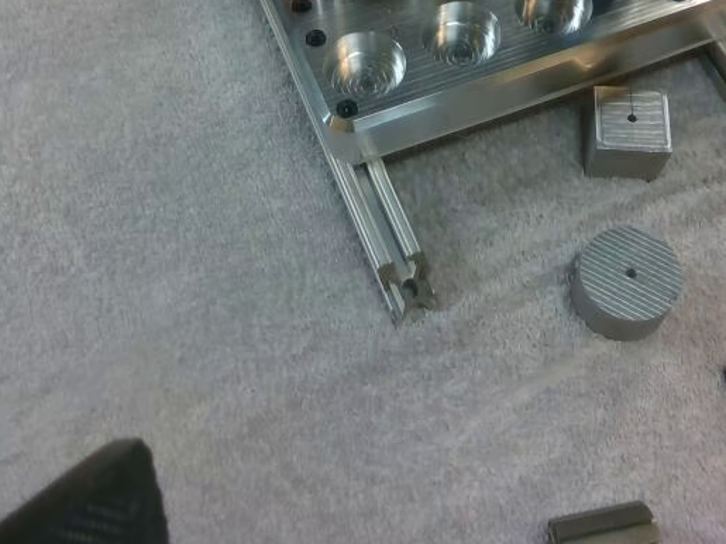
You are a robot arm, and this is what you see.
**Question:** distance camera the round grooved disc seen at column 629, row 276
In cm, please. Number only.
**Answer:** 40.8

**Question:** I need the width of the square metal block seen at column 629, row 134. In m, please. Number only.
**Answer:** 0.042

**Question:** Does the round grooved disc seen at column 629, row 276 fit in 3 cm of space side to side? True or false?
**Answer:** false

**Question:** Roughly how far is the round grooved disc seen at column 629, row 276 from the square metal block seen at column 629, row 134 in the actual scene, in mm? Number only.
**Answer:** 79

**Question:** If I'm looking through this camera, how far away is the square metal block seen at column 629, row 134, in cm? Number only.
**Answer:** 44.3

